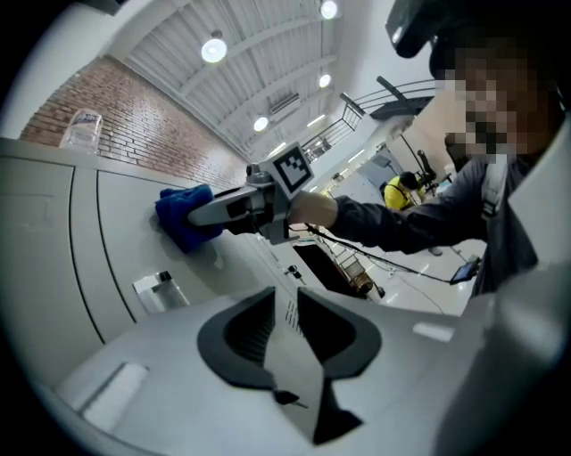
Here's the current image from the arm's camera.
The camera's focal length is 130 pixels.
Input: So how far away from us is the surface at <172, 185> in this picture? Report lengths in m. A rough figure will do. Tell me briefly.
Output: 0.2 m.
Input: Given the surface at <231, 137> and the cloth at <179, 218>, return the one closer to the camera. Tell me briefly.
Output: The cloth at <179, 218> is nearer.
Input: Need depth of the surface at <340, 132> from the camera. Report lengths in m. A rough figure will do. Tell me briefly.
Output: Close to 4.3 m.
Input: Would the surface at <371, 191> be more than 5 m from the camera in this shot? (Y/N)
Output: N
